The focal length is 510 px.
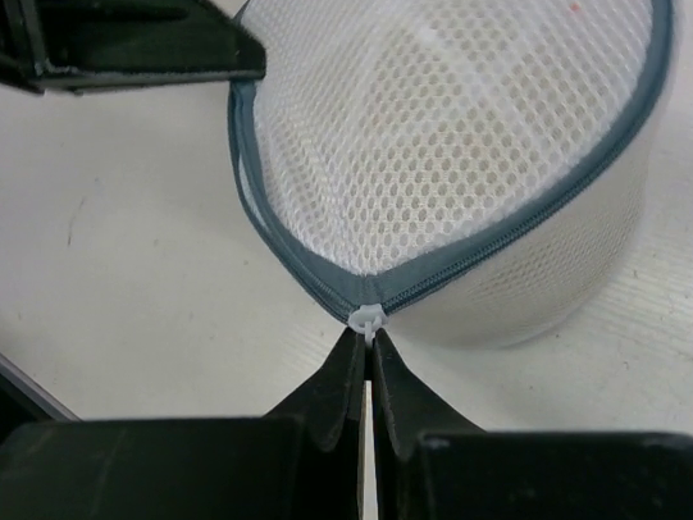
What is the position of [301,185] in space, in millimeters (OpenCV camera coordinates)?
(-15, -25, 167)

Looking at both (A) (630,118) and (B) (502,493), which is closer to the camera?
(B) (502,493)

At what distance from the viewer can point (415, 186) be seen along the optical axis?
14.3 cm

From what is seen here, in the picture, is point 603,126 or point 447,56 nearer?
point 603,126

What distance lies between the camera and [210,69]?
20.4 centimetres

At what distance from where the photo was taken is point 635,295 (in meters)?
0.240

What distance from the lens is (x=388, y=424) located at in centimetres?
8.0

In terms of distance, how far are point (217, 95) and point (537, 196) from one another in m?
0.313

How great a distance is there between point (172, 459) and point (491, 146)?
4.89 inches

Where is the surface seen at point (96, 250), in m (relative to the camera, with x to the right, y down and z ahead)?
(-0.201, -0.008, 0.415)

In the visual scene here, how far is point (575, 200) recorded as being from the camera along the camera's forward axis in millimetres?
133

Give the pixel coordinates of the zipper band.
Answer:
[528,215]

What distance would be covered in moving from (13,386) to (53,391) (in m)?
0.040

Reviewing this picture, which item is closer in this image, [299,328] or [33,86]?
[33,86]

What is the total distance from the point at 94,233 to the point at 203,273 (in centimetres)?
12.2

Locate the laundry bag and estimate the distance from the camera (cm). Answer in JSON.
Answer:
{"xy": [464, 119], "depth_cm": 14.2}

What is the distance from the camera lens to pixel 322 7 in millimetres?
185

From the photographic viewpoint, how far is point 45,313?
0.430 metres

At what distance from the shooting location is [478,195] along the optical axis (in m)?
0.136
